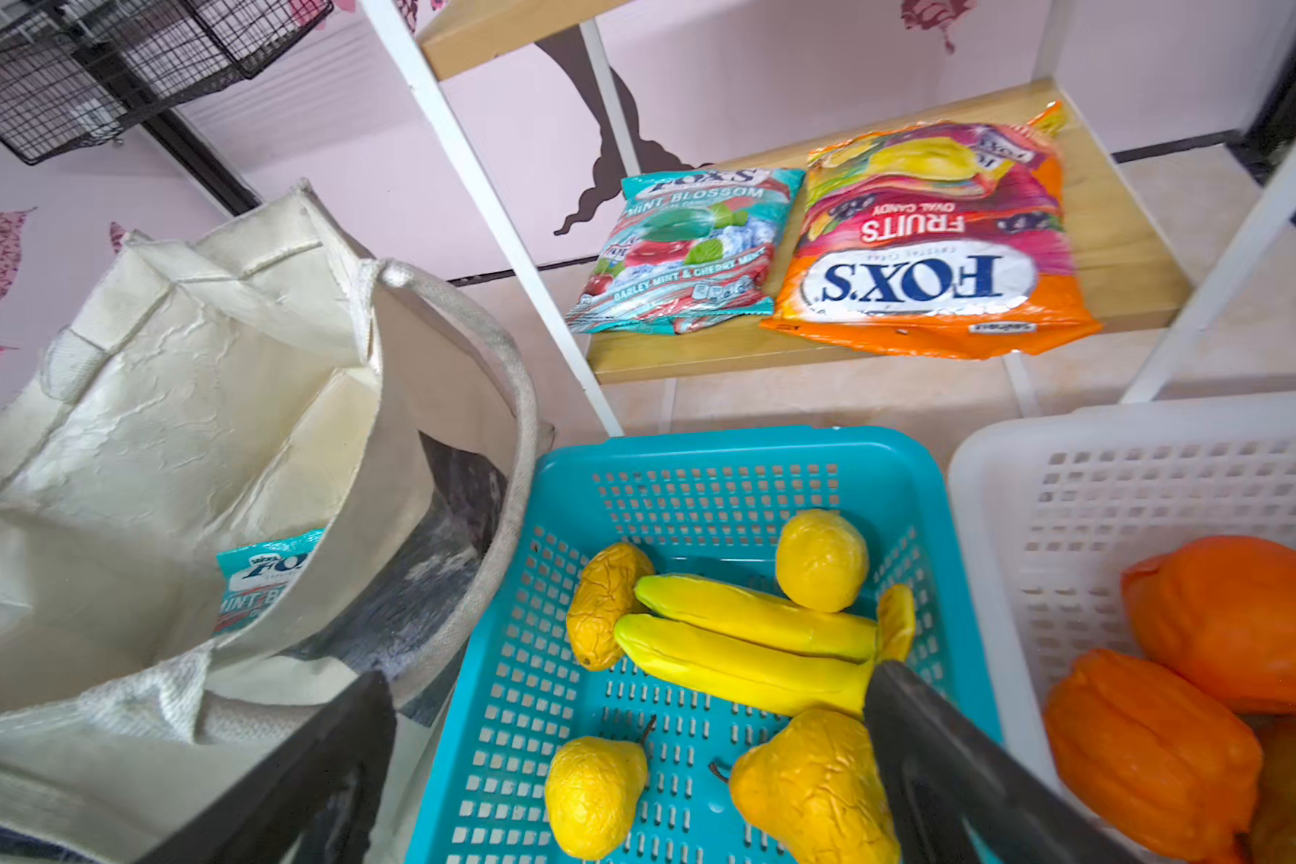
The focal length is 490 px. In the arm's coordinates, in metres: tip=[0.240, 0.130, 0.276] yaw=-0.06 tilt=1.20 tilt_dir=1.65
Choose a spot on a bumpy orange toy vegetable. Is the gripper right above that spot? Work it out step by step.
Bumpy orange toy vegetable: pixel (1158, 758)
Spot straight below the gripper: (772, 792)
Gap right in the image ≈ 0.153 m
Gap up in the image ≈ 0.002 m
Image right, in the arm's axes = (cos(yaw), sin(yaw)) = (cos(-0.06), sin(-0.06)) = (0.998, -0.060)
Image up, in the arm's axes = (-sin(yaw), cos(yaw)) = (0.060, 0.998)
Move = gap right * image right + gap up * image up = 0.153 * (0.998, -0.060) + 0.002 * (0.060, 0.998) = (0.153, -0.007) m
Goal = tip + move = (0.240, 0.130) + (0.153, -0.007) = (0.393, 0.123) m
Length of the move = sqrt(0.153^2 + (-0.007)^2) = 0.153 m
Lined up (within 0.02 m)? 0.153 >= 0.02, so no
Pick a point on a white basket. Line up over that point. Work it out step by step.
White basket: pixel (1081, 493)
Spot straight below the gripper: (772, 792)
Gap right in the image ≈ 0.188 m
Gap up in the image ≈ 0.113 m
Image right, in the arm's axes = (cos(yaw), sin(yaw)) = (cos(-0.06), sin(-0.06)) = (0.998, -0.060)
Image up, in the arm's axes = (-sin(yaw), cos(yaw)) = (0.060, 0.998)
Move = gap right * image right + gap up * image up = 0.188 * (0.998, -0.060) + 0.113 * (0.060, 0.998) = (0.194, 0.101) m
Goal = tip + move = (0.240, 0.130) + (0.194, 0.101) = (0.434, 0.231) m
Length of the move = sqrt(0.194^2 + 0.101^2) = 0.219 m
Already lined up (within 0.02 m)? 0.219 >= 0.02, so no
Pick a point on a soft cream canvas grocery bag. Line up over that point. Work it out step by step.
Soft cream canvas grocery bag: pixel (266, 390)
Spot straight below the gripper: (772, 792)
Gap right in the image ≈ -0.339 m
Gap up in the image ≈ 0.252 m
Image right, in the arm's axes = (cos(yaw), sin(yaw)) = (cos(-0.06), sin(-0.06)) = (0.998, -0.060)
Image up, in the arm's axes = (-sin(yaw), cos(yaw)) = (0.060, 0.998)
Move = gap right * image right + gap up * image up = -0.339 * (0.998, -0.060) + 0.252 * (0.060, 0.998) = (-0.323, 0.272) m
Goal = tip + move = (0.240, 0.130) + (-0.323, 0.272) = (-0.083, 0.402) m
Length of the move = sqrt((-0.323)^2 + 0.272^2) = 0.422 m
Already lined up (within 0.02 m)? 0.422 >= 0.02, so no
